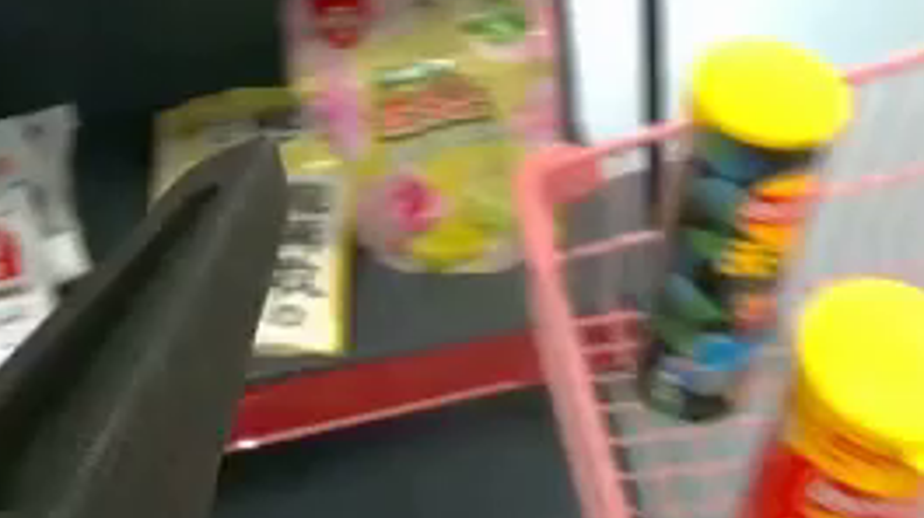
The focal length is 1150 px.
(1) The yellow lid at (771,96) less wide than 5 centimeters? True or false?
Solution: False.
